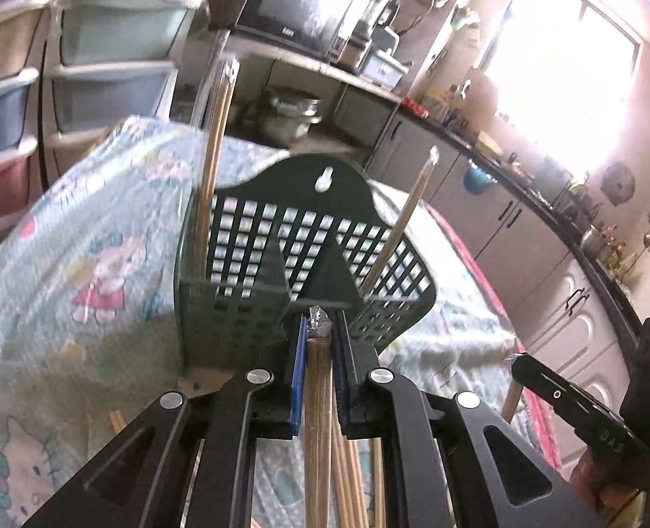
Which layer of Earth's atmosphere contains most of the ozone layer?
Most of the ozone layer is in the stratosphere.

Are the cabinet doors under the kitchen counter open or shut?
Shut

From the camera, how far is pixel (320, 131) (centimetres)? Just the number.
136.3

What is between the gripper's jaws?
The gripper's jaws are around a light wooden stick, like a chopstick.

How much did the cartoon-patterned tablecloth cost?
The photo can't show that.

Depth to the dark green utensil caddy seen at (269, 295), please. In centimetres, please. Just the number.
14.6

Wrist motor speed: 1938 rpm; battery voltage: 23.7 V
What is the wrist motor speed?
The wrist motor speed is 1938 rpm.

